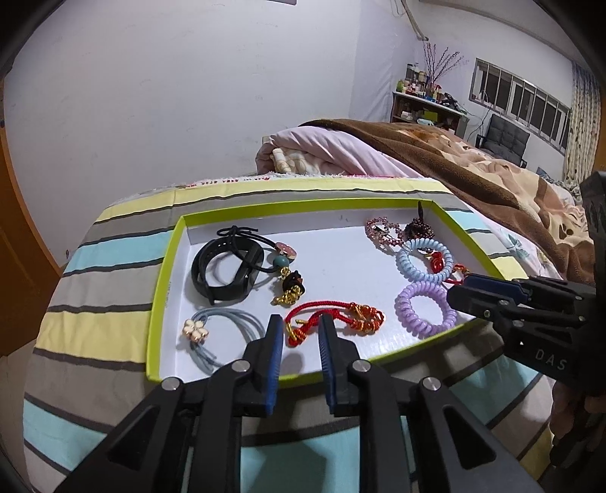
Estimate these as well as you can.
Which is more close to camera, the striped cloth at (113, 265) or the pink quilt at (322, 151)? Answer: the striped cloth
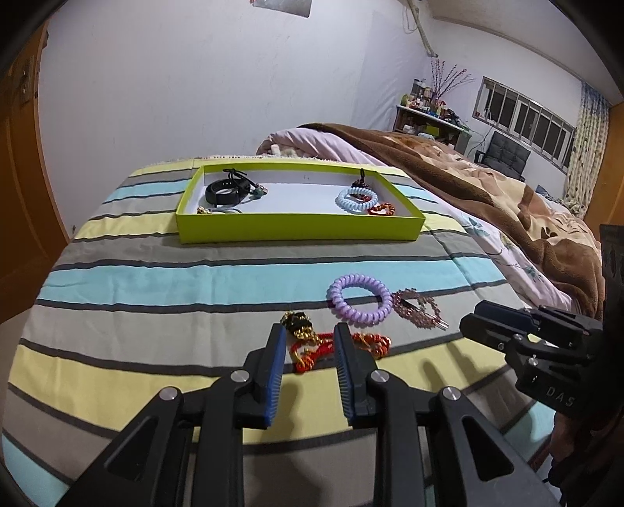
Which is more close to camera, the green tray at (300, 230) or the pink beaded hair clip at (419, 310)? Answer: the pink beaded hair clip
